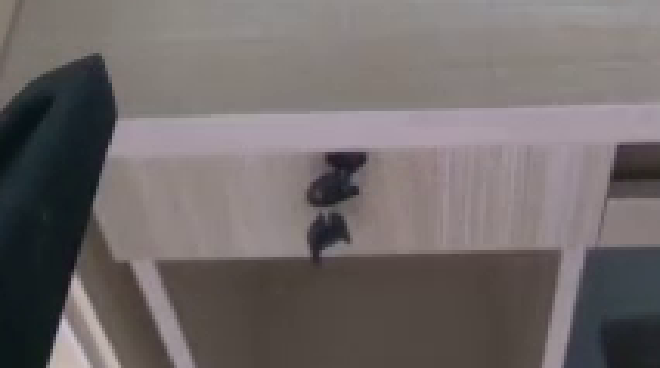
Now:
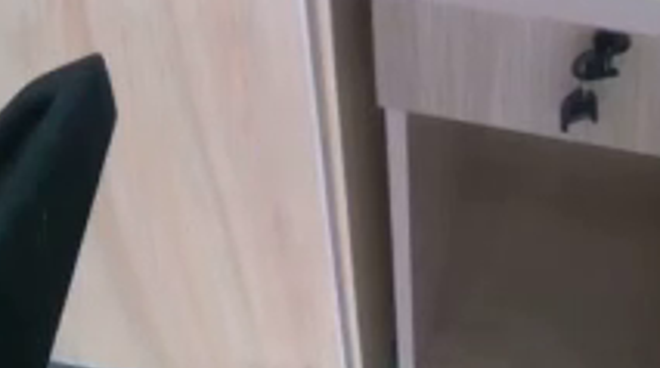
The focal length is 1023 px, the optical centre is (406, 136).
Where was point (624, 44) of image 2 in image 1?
[360, 161]
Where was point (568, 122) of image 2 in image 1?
[319, 247]
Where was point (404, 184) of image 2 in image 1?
[171, 324]
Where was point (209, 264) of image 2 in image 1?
out of view
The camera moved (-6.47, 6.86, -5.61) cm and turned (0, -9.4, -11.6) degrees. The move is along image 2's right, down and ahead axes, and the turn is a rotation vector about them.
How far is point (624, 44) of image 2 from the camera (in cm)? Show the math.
Same point in image 1: (360, 161)
Lens distortion: small
Corrected for the turn = (360, 161) rotated by (0, 9.4, 11.6) degrees = (523, 168)
Parallax in y = 168 - 44 = 124 px
Pixels from centre = 168 - 136 = 32 px
Depth = (focal length * move down - pixels from centre * move ahead) / parallax = (1023 * 6.86 - 32 * (-5.61)) / 124 = (7017.78 - (-179.52)) / 124 = 7197.3 / 124 = 58.0 cm
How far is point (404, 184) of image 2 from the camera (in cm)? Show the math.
Same point in image 1: (171, 324)
Lens distortion: small
Corrected for the turn = (171, 324) rotated by (0, 9.4, 11.6) degrees = (310, 286)
Parallax in y = 286 - 184 = 102 px
Pixels from centre = 286 - 136 = 150 px
Depth = (focal length * move down - pixels from centre * move ahead) / parallax = (1023 * 6.86 - 150 * (-5.61)) / 102 = (7017.78 - (-841.5)) / 102 = 7859.28 / 102 = 77.1 cm
